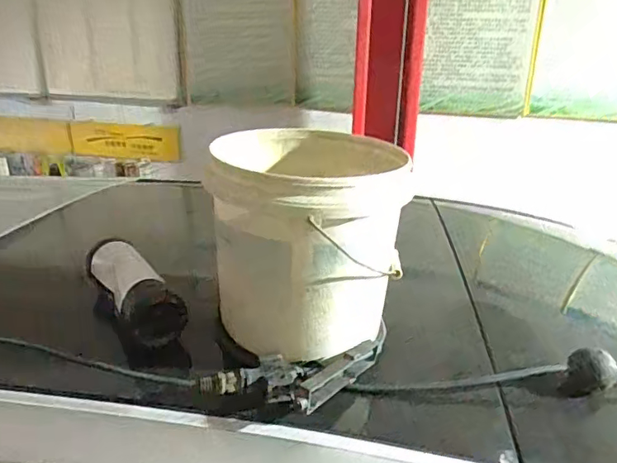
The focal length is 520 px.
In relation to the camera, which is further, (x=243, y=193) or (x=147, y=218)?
(x=147, y=218)

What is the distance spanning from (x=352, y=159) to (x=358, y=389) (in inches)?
13.80

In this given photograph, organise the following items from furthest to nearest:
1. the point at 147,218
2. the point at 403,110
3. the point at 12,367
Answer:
the point at 403,110, the point at 147,218, the point at 12,367

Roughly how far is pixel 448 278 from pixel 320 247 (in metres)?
1.330

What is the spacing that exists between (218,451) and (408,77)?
8.129 ft

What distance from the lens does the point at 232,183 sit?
1.942ft

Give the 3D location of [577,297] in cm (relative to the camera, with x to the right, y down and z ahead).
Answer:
(117.7, 28.7, 227.5)

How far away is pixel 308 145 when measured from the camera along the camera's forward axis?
0.804m

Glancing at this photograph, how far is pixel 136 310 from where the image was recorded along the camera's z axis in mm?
689

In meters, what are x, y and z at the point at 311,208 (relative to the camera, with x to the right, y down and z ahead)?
(0.004, -0.024, 0.561)

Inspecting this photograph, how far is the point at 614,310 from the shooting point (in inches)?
89.05

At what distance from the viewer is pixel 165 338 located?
69.0 centimetres

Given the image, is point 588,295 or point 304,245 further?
point 588,295

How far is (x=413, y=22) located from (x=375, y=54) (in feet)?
0.731

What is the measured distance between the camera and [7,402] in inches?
24.22

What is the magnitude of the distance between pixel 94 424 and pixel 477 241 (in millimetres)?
1952

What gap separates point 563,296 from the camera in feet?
7.415

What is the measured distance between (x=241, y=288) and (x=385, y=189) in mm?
278

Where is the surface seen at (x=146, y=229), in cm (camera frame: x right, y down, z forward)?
(-51.0, -0.7, 164.0)

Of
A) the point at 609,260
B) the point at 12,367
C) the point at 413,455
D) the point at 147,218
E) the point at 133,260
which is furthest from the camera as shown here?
the point at 609,260

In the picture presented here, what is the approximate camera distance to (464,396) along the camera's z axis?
65.5 cm

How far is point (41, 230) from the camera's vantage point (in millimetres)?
1317

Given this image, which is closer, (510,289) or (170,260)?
(170,260)
